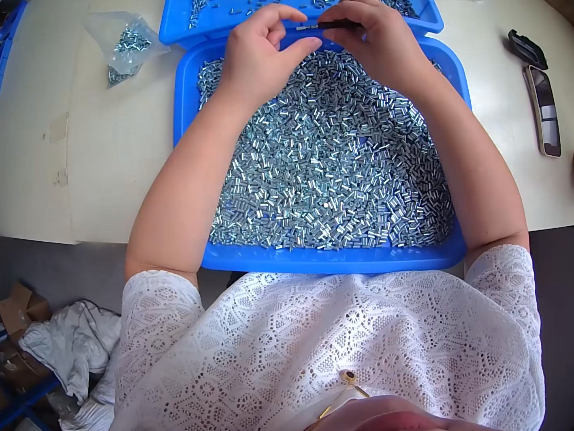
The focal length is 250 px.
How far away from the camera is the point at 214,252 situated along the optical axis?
0.323 m

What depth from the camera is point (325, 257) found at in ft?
1.025

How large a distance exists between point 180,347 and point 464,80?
0.429m

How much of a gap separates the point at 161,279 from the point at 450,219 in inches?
14.10

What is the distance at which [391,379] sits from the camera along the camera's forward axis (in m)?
0.157

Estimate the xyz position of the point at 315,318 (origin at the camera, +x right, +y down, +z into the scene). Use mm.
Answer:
(30, 102, 234)

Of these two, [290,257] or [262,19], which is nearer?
[262,19]

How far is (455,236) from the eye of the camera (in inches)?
11.08

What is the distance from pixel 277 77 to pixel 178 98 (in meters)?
0.146

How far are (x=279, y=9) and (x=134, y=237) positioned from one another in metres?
0.274

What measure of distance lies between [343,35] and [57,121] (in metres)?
0.556

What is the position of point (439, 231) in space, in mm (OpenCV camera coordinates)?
(205, 21, 289)

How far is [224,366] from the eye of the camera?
182 mm

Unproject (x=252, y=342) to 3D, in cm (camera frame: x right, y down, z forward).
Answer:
(-2.9, 11.6, 20.6)

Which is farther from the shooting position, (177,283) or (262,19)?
(177,283)

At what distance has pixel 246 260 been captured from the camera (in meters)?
0.319

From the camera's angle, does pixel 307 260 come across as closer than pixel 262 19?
No

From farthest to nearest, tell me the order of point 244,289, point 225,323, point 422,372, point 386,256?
point 386,256 > point 244,289 > point 225,323 > point 422,372

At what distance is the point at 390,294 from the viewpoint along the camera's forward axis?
246 millimetres

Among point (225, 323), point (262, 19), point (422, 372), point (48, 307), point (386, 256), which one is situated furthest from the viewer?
point (48, 307)

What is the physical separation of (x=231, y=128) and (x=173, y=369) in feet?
0.713

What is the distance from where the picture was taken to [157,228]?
0.228 metres

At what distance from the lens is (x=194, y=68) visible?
0.272 metres
